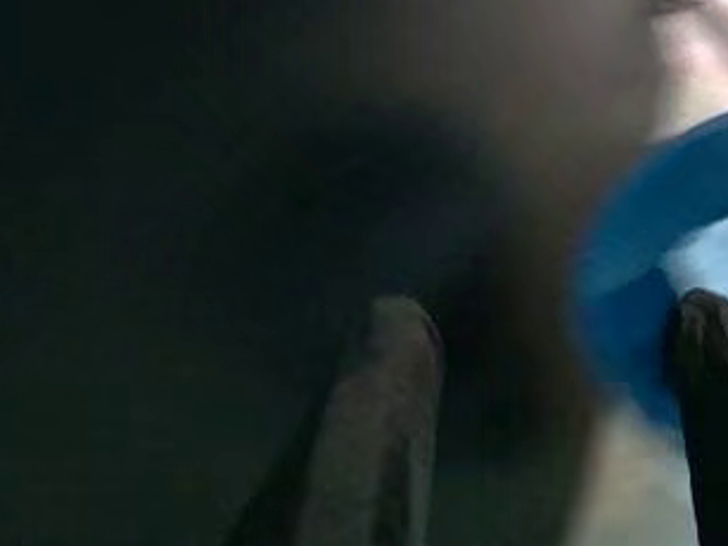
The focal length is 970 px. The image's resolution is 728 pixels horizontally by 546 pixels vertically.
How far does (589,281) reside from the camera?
2.263ft

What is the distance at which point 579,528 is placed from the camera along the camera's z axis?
0.868m

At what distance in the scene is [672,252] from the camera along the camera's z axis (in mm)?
799

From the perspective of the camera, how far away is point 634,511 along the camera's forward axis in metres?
0.855
